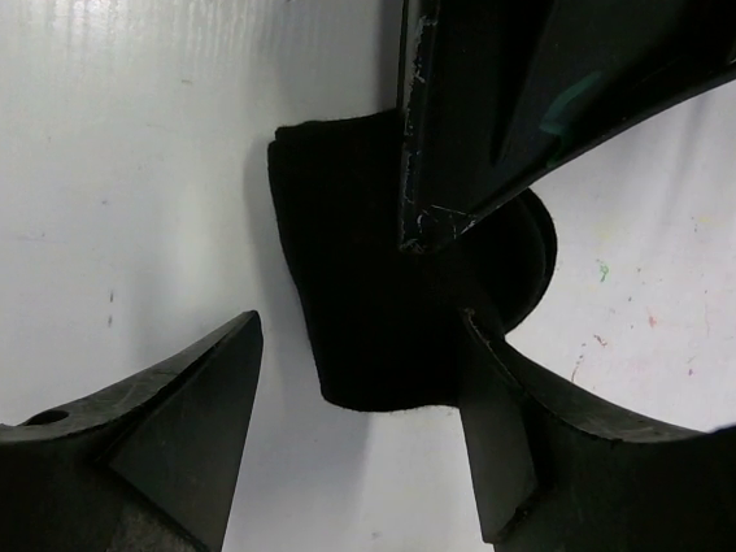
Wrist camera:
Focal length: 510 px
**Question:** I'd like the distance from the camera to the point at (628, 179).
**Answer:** 19.8 centimetres

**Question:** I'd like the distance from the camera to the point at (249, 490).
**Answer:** 19.1 centimetres

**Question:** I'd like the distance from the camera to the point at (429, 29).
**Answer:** 9.4 centimetres

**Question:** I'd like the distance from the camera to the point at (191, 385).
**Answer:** 9.5 centimetres

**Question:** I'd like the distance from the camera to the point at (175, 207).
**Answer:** 15.4 centimetres

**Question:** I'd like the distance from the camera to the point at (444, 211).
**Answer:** 13.6 centimetres

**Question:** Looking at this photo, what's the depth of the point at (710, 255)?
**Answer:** 22.2 centimetres

